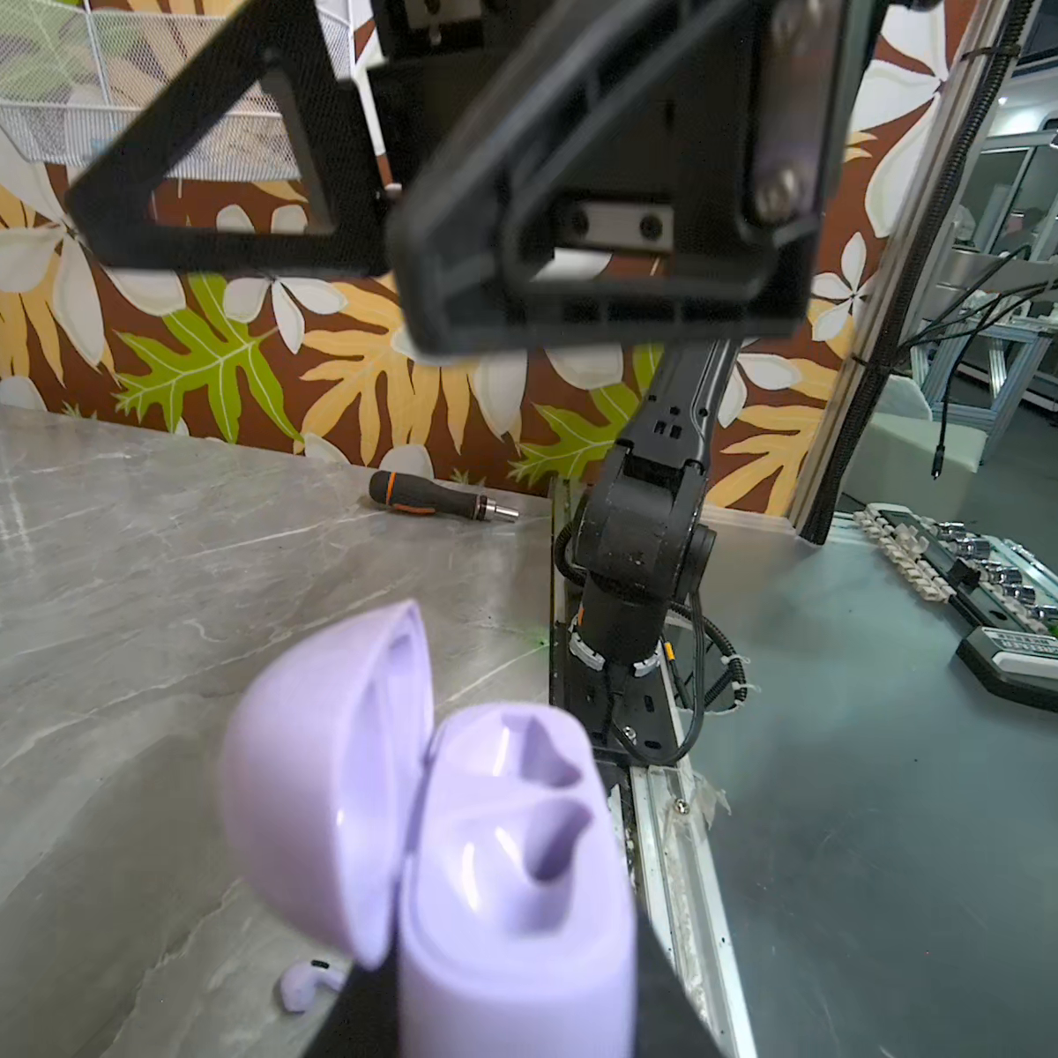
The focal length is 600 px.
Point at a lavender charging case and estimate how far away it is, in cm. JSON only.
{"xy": [440, 839], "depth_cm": 5.7}
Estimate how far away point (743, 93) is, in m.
0.09
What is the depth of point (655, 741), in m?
0.39
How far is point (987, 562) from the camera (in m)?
0.65
